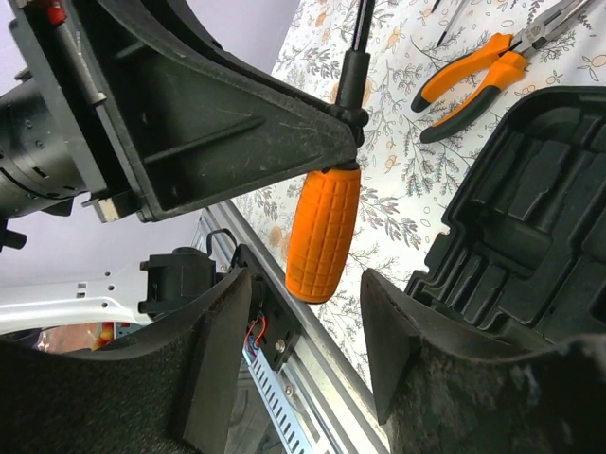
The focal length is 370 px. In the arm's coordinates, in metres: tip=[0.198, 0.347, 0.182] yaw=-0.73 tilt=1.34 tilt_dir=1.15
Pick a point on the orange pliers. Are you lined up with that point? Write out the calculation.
Orange pliers: pixel (508, 70)
Going straight down, the gripper lands at: (329, 281)
Gap right in the image ≈ 0.033 m
Gap up in the image ≈ 0.164 m
Image right, in the arm's axes = (cos(yaw), sin(yaw)) = (cos(-0.73), sin(-0.73)) = (0.745, -0.667)
Image up, in the arm's axes = (-sin(yaw), cos(yaw)) = (0.667, 0.745)
Move = gap right × image right + gap up × image up = 0.033 × (0.745, -0.667) + 0.164 × (0.667, 0.745) = (0.134, 0.100) m
Goal = tip + move = (0.198, 0.347) + (0.134, 0.100) = (0.332, 0.447) m
Distance to move = √(0.134² + 0.100²) = 0.167 m
Lined up (within 0.02 m)? 0.167 ≥ 0.02, so no
